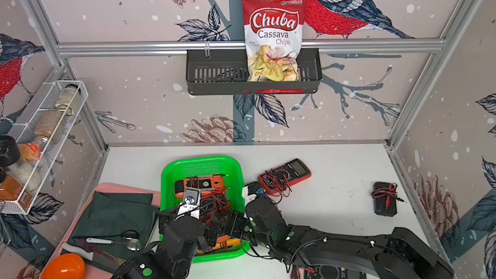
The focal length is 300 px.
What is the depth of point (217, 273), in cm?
89.3
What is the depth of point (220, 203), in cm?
97.7
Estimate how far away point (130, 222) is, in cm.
100.1
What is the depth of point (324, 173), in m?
1.128
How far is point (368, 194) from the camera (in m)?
1.069
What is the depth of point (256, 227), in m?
0.686
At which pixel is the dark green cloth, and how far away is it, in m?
(105, 212), 1.018 m
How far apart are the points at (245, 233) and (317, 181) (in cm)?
46.3
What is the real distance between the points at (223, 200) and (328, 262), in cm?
46.0
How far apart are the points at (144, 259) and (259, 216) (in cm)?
25.2
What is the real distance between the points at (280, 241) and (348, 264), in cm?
16.7
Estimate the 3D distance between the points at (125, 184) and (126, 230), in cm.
20.1
